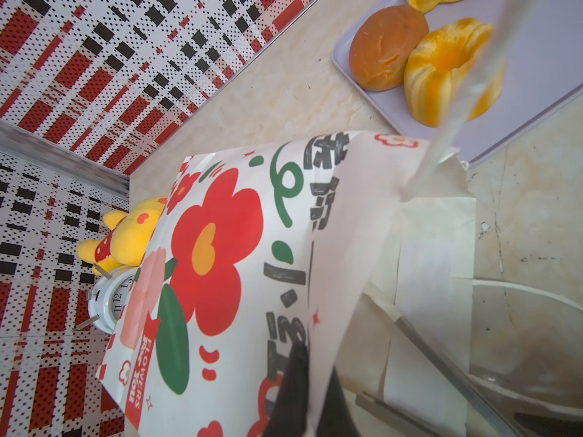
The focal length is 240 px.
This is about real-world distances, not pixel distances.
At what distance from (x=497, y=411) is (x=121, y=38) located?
66.7cm

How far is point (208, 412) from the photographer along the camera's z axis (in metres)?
0.115

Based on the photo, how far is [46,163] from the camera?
0.515 meters

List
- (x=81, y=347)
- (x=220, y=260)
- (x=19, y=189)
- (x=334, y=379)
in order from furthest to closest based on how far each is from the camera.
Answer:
(x=19, y=189) → (x=81, y=347) → (x=220, y=260) → (x=334, y=379)

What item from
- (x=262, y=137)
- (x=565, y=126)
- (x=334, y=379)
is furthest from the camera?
(x=262, y=137)

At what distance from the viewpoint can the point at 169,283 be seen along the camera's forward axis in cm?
16.6

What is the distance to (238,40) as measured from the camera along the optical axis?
0.503 m

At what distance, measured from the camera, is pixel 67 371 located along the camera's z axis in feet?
1.282

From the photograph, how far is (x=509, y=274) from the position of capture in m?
0.184

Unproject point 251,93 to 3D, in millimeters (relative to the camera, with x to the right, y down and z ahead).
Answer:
(-71, -211, 448)

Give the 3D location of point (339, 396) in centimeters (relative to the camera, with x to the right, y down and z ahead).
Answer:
(1.3, 4.3, 6.4)

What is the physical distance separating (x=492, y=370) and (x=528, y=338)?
34 millimetres

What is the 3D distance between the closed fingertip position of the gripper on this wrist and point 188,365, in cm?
7.3

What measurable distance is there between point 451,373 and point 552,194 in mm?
159

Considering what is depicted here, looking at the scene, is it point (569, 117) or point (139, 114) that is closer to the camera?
point (569, 117)

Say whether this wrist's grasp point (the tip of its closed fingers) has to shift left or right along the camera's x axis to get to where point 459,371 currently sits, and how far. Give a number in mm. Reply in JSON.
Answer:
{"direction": "right", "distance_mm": 125}

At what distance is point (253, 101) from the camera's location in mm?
438

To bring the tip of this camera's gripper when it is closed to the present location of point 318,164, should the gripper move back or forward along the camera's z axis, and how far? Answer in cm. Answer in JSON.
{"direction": "forward", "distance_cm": 2.8}

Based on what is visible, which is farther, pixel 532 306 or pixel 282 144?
pixel 532 306

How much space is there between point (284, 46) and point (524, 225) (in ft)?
1.448

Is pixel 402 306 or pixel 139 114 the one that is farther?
pixel 139 114

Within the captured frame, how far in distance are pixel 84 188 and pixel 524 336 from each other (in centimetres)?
75.0

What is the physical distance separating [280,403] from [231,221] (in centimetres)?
9.8

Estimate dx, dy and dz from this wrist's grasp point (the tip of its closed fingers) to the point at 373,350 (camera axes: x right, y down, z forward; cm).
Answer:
(6.9, 6.2, 12.5)

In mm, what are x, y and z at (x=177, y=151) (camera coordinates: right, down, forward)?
(-225, -126, 509)

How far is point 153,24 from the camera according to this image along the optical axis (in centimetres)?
44.4

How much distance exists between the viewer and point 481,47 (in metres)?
0.205
